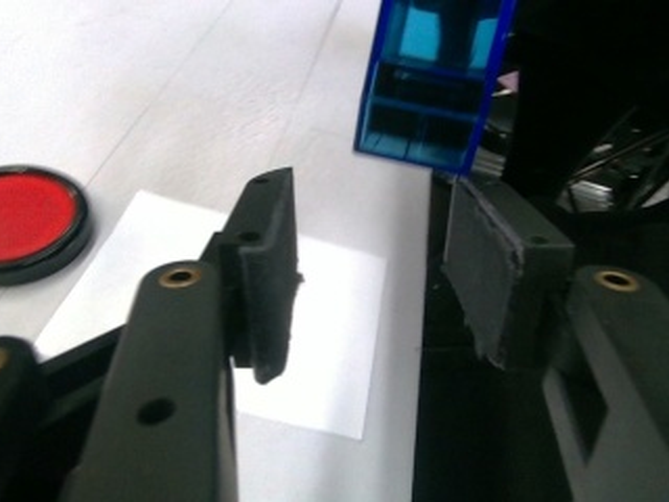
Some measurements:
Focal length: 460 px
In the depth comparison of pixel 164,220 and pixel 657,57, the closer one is pixel 164,220.
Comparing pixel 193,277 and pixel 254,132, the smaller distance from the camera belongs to pixel 193,277.
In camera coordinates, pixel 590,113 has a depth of 0.410 meters.
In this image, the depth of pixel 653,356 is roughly 0.063 meters.
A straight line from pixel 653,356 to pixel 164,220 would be 0.238 meters long.
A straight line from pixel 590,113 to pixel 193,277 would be 0.440 meters long.
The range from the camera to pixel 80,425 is 0.067 meters.
